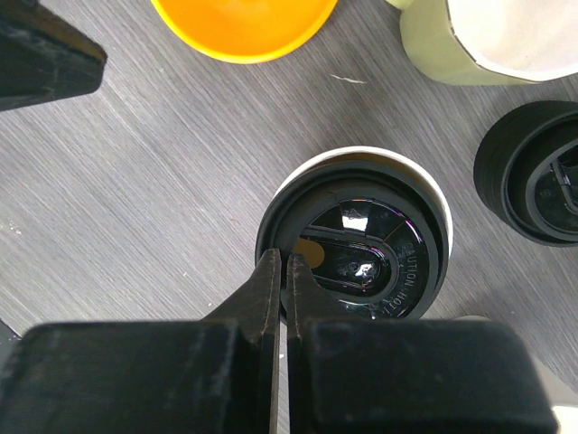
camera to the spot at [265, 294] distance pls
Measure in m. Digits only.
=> 0.095
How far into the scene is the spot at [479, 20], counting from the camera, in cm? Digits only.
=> 13.6
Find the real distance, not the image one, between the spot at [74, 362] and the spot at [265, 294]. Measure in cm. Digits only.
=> 6.5
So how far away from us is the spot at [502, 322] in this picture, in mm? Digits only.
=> 299
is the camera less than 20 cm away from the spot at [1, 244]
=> no
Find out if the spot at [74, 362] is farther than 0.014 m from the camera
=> yes
